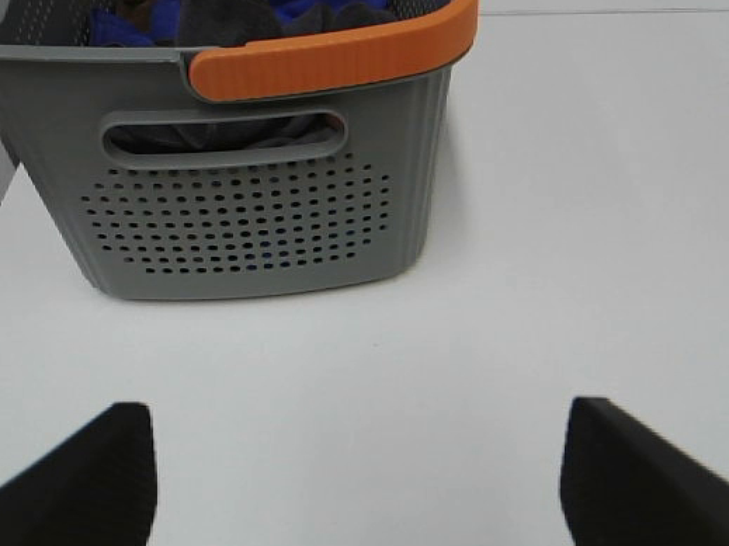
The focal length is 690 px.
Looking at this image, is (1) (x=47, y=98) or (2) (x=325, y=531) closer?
(1) (x=47, y=98)

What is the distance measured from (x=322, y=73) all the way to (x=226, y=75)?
0.04m

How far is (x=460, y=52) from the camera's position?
33.4 centimetres

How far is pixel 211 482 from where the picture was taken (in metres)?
0.38

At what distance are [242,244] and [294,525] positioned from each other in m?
0.16

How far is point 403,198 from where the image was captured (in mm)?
406

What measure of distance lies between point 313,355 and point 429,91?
6.92 inches

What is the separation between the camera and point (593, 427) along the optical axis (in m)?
0.11

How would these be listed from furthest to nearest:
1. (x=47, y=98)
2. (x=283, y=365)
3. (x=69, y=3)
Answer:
(x=69, y=3) > (x=283, y=365) > (x=47, y=98)

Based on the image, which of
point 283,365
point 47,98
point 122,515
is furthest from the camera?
point 283,365

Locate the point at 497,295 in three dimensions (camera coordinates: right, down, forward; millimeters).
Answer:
(89, 15, 461)

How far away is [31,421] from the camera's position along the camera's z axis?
0.40 metres

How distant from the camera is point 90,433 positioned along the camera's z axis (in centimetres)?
10.2

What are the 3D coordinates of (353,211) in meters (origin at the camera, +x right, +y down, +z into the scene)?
(-0.007, -0.036, 0.402)

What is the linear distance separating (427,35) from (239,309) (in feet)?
0.72

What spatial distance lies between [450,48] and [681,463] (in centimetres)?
26.7

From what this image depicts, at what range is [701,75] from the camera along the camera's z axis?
62.7 cm

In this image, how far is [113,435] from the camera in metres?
0.10

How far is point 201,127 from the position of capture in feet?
1.16

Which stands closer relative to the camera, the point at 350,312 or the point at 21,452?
the point at 21,452

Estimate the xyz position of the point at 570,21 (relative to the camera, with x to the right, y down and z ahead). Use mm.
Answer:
(203, -248, 688)

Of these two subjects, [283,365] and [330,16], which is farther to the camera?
[330,16]

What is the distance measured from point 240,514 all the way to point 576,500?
0.28 m
